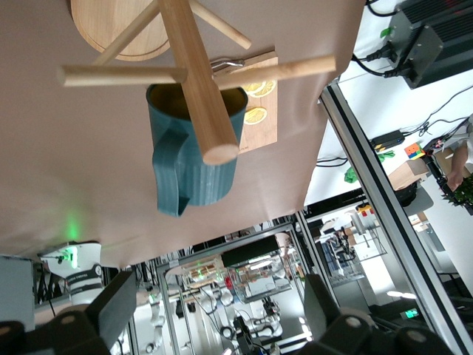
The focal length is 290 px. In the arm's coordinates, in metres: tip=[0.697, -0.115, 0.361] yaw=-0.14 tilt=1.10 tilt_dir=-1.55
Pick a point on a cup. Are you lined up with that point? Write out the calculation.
Cup: at (186, 181)
Spot straight below the gripper: (178, 139)
Error right in the image ≈ -0.005 m (measured parallel to the ground, though from here the point appears right of the landing spot)
Error up in the image ≈ -0.047 m
Image right, in the arm's axes = (cos(yaw), sin(yaw)) = (cos(-0.14), sin(-0.14)) = (0.990, -0.140)
Image up, in the arm's axes = (-sin(yaw), cos(yaw)) = (0.140, 0.990)
Move = error right × image right + error up × image up = -0.005 × (0.990, -0.140) + (-0.047) × (0.140, 0.990) = (-0.012, -0.046) m
New position = tip + move = (0.697, -0.115) + (-0.012, -0.046) = (0.685, -0.161) m
Length of the move = √((-0.012)² + (-0.046)²) = 0.048 m
Lined up (within 0.02 m)? 0.048 ≥ 0.02, so no
